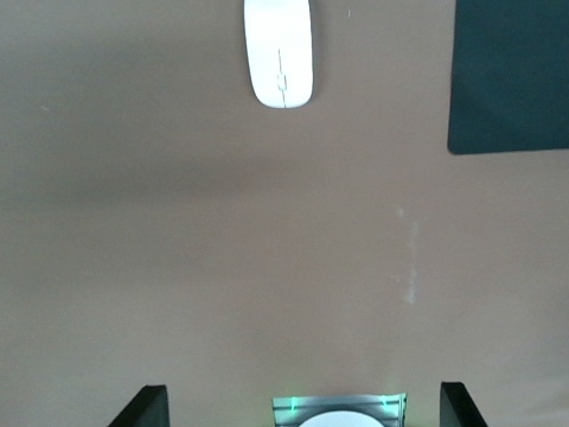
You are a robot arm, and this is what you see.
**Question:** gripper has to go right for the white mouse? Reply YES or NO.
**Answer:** NO

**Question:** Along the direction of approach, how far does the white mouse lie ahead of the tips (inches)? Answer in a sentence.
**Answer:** Along where the gripper points, the separation between its tips and the white mouse is 10 inches.

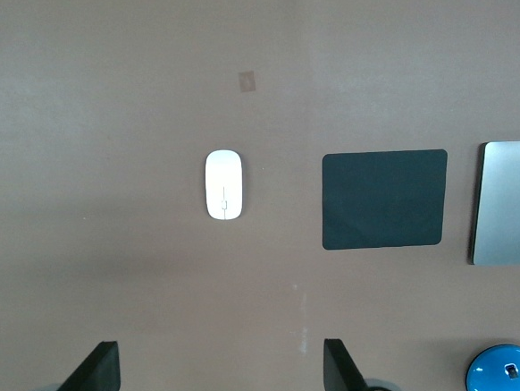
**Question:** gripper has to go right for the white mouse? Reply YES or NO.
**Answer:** NO

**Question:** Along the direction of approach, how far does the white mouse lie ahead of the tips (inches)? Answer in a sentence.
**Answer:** Along where the gripper points, the separation between its tips and the white mouse is 16 inches.

